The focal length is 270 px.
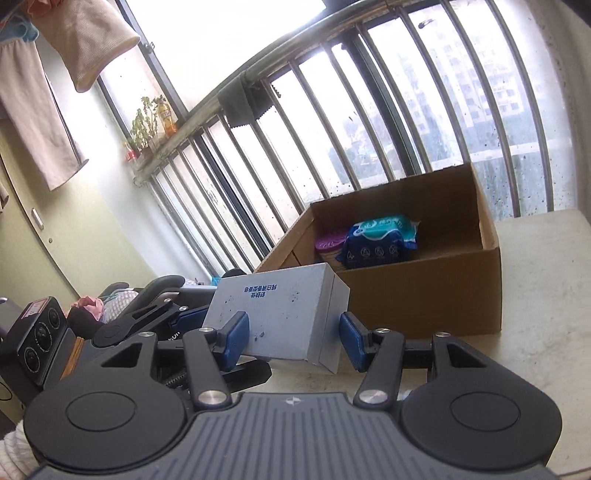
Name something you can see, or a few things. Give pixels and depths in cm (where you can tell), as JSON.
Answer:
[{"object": "pale table", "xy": [536, 332]}, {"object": "barred window", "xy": [369, 122]}, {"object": "blue-green packet", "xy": [380, 240], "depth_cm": 36.8}, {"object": "purple-lidded container", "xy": [327, 247], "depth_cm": 43.2}, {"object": "open cardboard box", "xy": [424, 295], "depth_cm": 22.0}]

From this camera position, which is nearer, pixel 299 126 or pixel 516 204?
pixel 516 204

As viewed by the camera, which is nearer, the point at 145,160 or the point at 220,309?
the point at 220,309

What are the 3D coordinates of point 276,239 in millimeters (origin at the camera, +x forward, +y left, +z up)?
(1179, 78, 48)

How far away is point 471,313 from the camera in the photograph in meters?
0.21

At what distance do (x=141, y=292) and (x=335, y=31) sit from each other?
78.1 cm

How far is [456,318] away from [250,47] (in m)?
0.99

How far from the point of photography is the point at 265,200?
41.01 inches

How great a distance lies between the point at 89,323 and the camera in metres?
0.49

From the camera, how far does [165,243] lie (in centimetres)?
158.7

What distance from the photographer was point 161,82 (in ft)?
3.28

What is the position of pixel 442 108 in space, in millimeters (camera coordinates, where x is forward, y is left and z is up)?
(571, -386, 371)

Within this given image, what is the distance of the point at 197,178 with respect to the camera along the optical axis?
1.19 m

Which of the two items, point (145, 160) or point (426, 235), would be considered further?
point (145, 160)

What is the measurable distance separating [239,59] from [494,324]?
1048 millimetres

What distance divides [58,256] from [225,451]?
1172mm

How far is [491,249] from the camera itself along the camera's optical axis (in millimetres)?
164

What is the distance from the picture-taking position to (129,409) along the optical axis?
0.04 m
